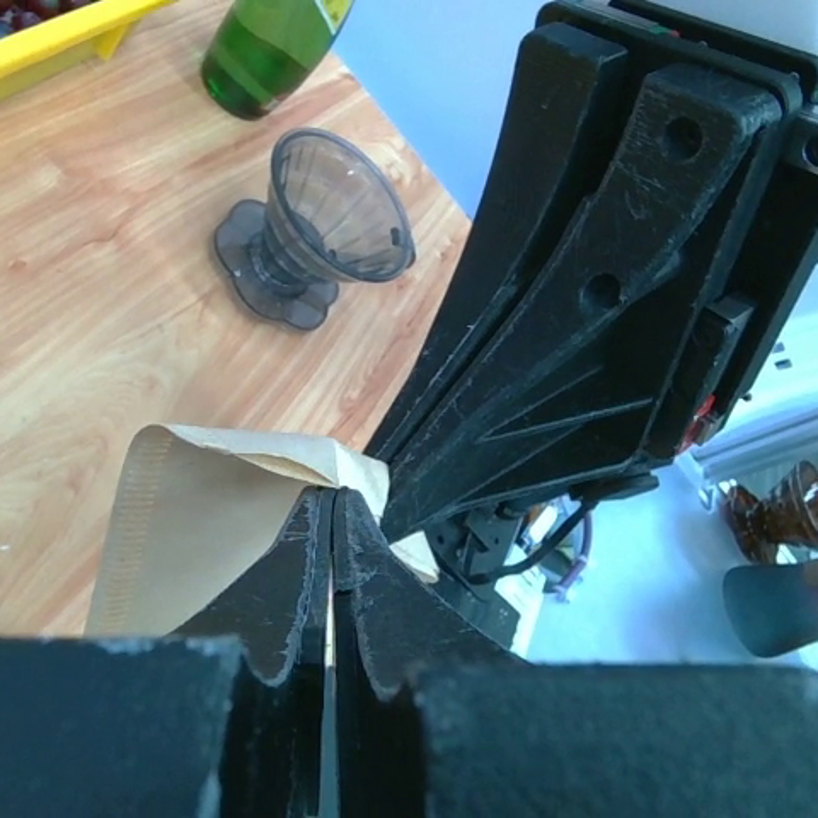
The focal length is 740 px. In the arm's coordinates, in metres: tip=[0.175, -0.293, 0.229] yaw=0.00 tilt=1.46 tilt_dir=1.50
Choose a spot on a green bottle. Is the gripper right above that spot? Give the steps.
Green bottle: pixel (276, 34)
Where the gripper would land: (14, 681)
Gap right in the image ≈ 0.052 m
Gap up in the image ≈ 0.402 m
Image right, in the arm's axes = (cos(yaw), sin(yaw)) = (cos(0.00), sin(0.00)) = (1.000, 0.000)
Image up, in the arm's axes = (-sin(yaw), cos(yaw)) = (0.000, 1.000)
Move = gap right · image right + gap up · image up = 0.052 · (1.000, 0.000) + 0.402 · (0.000, 1.000) = (0.052, 0.402) m
Goal = tip + move = (0.175, -0.293) + (0.052, 0.402) = (0.227, 0.109) m
Length of the move = √(0.052² + 0.402²) = 0.405 m
Lined up (within 0.02 m)? 0.405 ≥ 0.02, so no
